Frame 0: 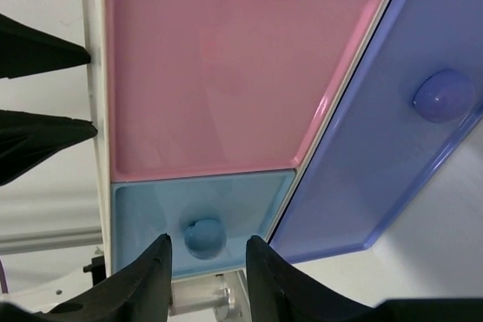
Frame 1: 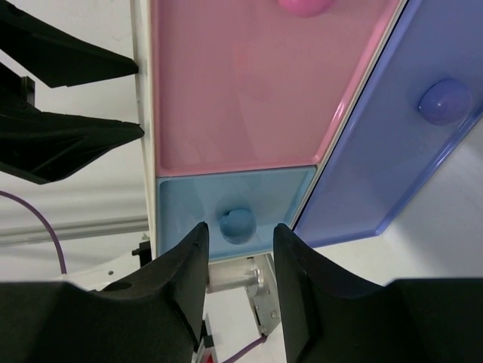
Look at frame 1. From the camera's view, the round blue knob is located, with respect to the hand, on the right.
